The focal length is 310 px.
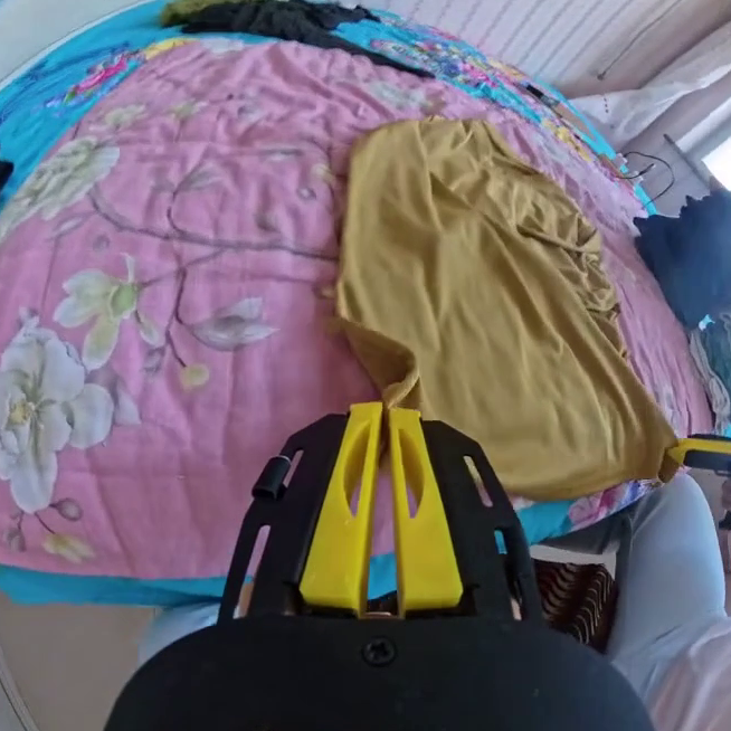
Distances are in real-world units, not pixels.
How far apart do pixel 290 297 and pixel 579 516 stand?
42.8cm

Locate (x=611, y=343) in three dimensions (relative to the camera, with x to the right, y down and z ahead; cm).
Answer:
(36.8, -4.3, 38.2)

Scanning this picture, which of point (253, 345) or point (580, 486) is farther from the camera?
point (580, 486)

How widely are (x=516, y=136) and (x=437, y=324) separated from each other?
2.139ft

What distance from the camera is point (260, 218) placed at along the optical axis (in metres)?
0.269

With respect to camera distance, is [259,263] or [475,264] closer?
[259,263]

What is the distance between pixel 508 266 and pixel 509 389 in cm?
15.8

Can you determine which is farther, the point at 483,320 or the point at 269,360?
the point at 483,320

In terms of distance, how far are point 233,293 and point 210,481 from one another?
0.142 meters

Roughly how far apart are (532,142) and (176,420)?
35.04 inches

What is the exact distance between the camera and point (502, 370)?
28.6 centimetres

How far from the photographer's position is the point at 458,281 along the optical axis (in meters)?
0.310

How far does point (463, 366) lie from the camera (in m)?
0.275

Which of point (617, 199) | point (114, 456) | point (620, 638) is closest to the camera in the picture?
point (114, 456)

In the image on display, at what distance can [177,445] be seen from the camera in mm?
192

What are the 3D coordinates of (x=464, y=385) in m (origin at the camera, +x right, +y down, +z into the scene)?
(0.087, 0.016, 0.269)

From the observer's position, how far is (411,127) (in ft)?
1.294

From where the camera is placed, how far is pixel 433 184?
1.225 feet

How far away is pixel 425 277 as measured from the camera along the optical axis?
30.0cm

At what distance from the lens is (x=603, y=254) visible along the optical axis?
0.496 m

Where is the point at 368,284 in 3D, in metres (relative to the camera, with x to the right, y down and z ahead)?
(0.002, -0.072, 0.277)

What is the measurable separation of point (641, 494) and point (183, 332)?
695mm

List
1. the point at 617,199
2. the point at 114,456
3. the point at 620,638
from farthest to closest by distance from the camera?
the point at 617,199
the point at 620,638
the point at 114,456
